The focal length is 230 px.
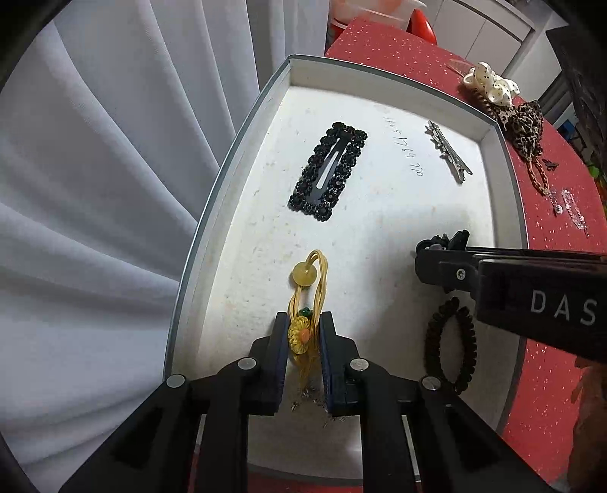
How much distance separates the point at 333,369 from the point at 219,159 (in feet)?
1.340

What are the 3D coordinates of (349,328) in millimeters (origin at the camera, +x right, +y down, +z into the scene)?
(25, 40, 130)

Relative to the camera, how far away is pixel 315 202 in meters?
0.144

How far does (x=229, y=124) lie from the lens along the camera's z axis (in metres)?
0.342

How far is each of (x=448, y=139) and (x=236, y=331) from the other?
23.8cm

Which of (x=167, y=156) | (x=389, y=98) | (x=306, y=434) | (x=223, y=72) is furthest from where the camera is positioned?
(x=223, y=72)

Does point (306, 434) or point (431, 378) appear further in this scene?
point (306, 434)

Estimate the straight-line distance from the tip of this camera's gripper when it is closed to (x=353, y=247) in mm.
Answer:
52

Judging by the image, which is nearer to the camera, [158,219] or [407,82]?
[407,82]

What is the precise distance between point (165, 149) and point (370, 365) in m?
0.327

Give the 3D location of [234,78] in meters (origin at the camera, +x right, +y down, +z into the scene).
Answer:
(-0.126, -0.317, 0.308)

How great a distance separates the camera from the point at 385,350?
0.417 feet

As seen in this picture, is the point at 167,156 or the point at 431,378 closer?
the point at 431,378

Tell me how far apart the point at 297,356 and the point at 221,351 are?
0.046 meters

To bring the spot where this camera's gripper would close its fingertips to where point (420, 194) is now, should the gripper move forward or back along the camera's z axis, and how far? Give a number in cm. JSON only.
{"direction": "forward", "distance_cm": 2.2}

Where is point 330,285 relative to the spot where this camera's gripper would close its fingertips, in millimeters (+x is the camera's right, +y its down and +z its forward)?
(15, -20, 5)

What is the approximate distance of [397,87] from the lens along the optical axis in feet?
0.515

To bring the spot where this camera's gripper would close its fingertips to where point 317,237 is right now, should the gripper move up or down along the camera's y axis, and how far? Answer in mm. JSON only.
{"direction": "up", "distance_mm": 48}

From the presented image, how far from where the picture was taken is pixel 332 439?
0.113 meters

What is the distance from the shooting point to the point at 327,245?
5.57 inches

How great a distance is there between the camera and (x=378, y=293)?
0.135 metres

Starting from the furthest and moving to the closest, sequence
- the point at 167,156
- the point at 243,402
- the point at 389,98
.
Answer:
the point at 167,156
the point at 389,98
the point at 243,402

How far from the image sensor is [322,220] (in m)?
0.145

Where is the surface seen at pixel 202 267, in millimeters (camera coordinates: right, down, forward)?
(-56, 4, 119)

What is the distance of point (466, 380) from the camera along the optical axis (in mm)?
115

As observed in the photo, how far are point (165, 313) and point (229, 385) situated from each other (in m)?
0.504

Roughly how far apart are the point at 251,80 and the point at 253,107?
32.7 centimetres
